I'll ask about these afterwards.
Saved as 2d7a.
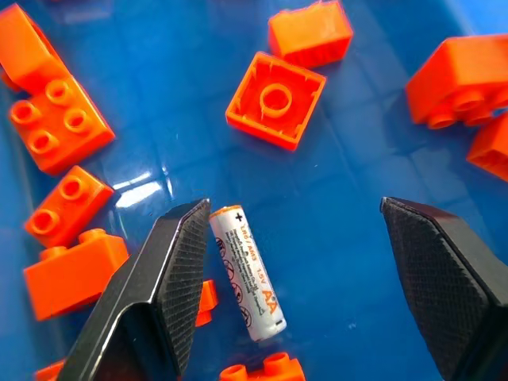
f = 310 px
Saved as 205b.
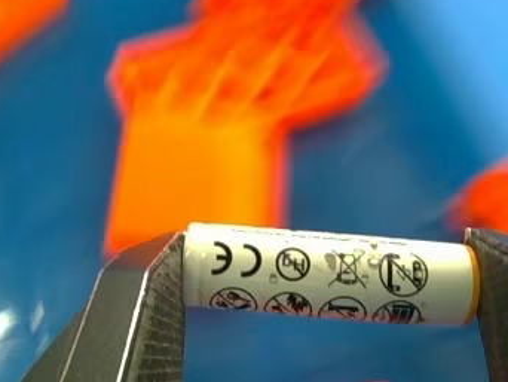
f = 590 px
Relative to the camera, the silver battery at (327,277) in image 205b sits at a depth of 9 cm.
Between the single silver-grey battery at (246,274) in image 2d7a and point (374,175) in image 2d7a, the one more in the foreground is the single silver-grey battery at (246,274) in image 2d7a.
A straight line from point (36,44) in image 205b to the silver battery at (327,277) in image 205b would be 12 cm long.
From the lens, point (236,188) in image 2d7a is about 14 cm away.
